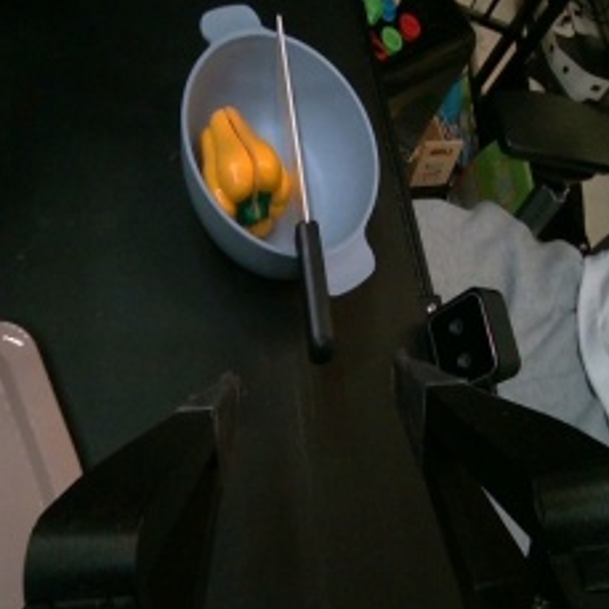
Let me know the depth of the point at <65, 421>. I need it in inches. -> 8.2 inches
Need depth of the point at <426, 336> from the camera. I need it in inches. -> 11.6 inches
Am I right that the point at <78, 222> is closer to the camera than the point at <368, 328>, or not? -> yes
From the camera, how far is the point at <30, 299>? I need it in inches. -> 8.6 inches
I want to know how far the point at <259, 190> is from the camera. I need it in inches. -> 9.6 inches
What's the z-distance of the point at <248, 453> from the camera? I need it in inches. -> 9.1 inches
